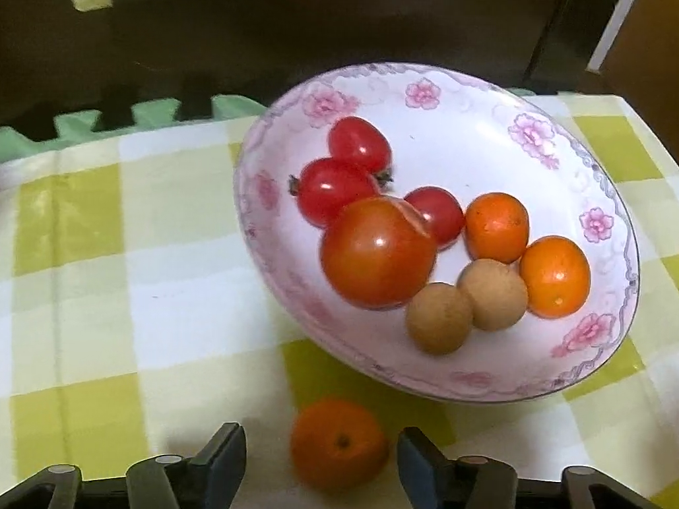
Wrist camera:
Input: If a lid made to fit the red tomato at (377, 252) were put over the flowered plate at (457, 132), would it be too small?
Output: yes
Input: Which would be easier to squeeze onto a nearly full shelf, the red tomato at (377, 252) or the flowered plate at (457, 132)?
Output: the red tomato
